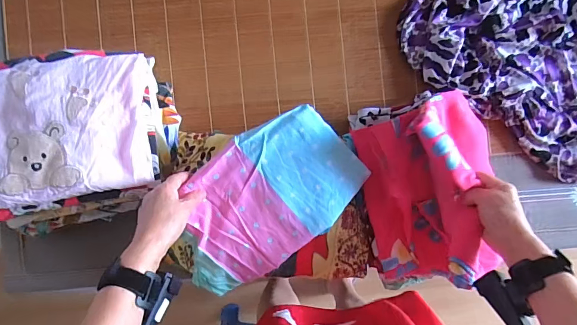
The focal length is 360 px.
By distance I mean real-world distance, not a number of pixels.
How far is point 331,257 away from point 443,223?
6.76 inches

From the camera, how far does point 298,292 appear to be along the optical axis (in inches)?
46.01

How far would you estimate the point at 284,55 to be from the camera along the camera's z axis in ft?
2.107

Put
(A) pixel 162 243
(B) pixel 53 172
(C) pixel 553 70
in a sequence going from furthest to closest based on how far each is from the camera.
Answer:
(C) pixel 553 70
(B) pixel 53 172
(A) pixel 162 243

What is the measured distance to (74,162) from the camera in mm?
493

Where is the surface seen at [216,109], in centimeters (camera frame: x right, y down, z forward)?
(-12.7, -9.2, 63.8)

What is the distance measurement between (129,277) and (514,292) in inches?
17.00

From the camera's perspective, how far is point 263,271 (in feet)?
1.747

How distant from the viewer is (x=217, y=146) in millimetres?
545

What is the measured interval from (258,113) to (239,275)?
0.898 ft

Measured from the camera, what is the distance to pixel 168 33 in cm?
64.4

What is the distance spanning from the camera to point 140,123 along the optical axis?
530 mm

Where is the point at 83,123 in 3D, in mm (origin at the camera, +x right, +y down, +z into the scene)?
(-280, -53, 499)

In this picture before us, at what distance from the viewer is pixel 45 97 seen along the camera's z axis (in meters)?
0.499

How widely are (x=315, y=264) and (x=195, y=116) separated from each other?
1.058ft

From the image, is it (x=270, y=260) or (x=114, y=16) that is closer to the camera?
(x=270, y=260)

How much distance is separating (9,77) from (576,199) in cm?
92.7

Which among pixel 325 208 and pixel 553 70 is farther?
pixel 553 70

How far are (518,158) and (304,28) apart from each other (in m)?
0.446

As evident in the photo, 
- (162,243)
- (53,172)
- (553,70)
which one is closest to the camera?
(162,243)

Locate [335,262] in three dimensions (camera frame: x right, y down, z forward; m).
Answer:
(0.073, 0.153, 0.558)

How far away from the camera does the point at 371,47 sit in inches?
25.53

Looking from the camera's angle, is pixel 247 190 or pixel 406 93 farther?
pixel 406 93
